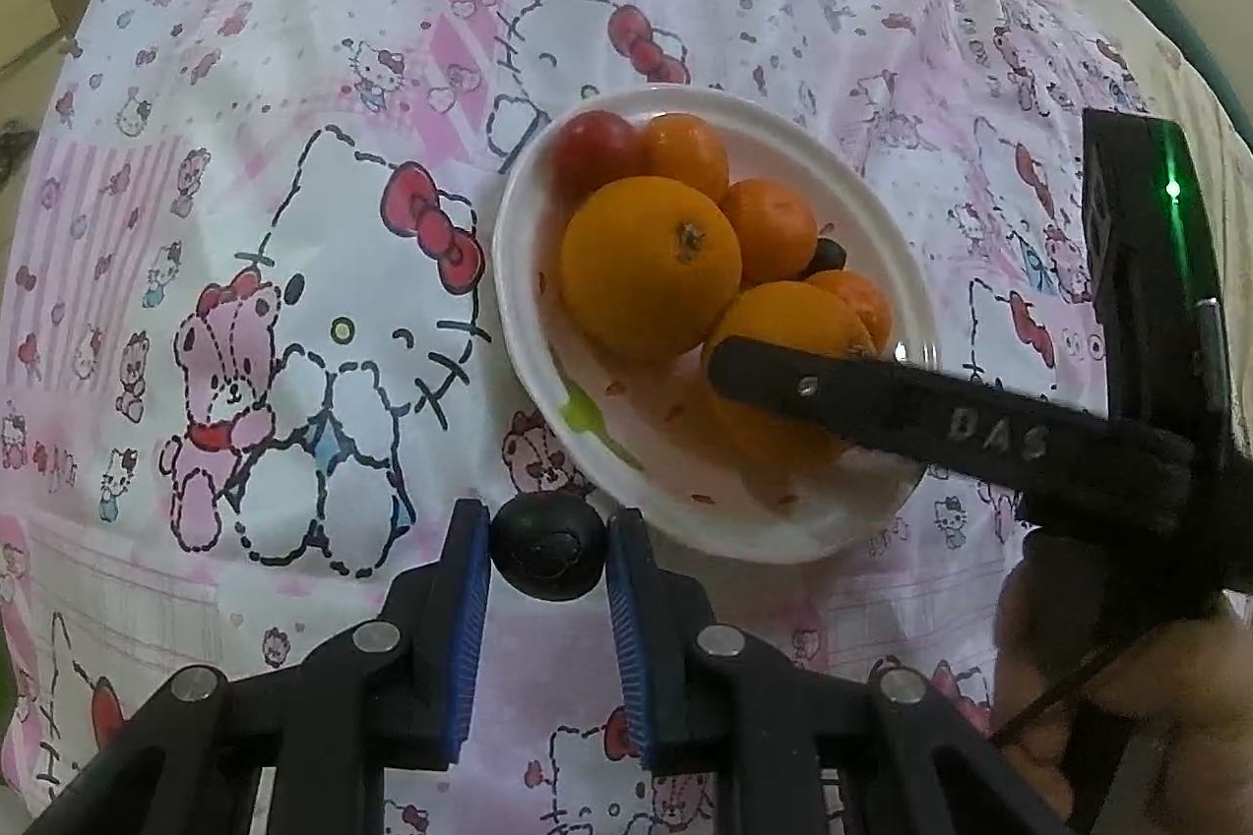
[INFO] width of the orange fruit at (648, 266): 2.3 inches
